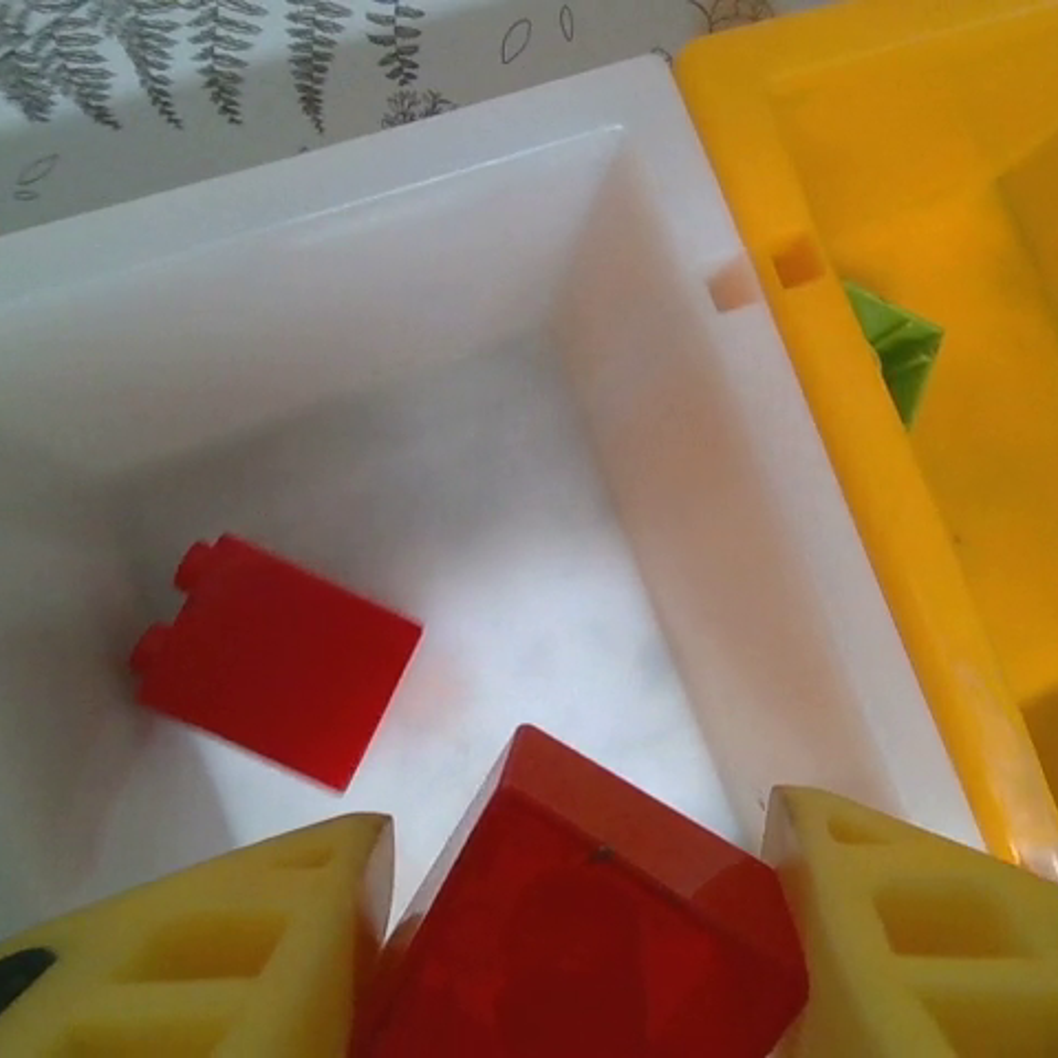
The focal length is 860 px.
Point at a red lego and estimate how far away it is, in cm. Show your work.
Location: (276, 662)
Edges: (178, 615), (383, 713)
Apparent size = √((383 − 178)² + (713 − 615)²) = 227 px
Physical size ≈ 3.8 cm
Depth = focal length × physical size ÷ apparent size = 860 × 3.8 ÷ 227 = 14.4 cm
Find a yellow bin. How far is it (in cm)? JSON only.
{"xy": [1021, 166], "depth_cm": 19.8}
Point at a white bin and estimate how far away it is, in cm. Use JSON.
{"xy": [459, 358], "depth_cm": 18.4}
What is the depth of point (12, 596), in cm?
11.8
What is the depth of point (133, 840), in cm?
12.7
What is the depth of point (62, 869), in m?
0.105
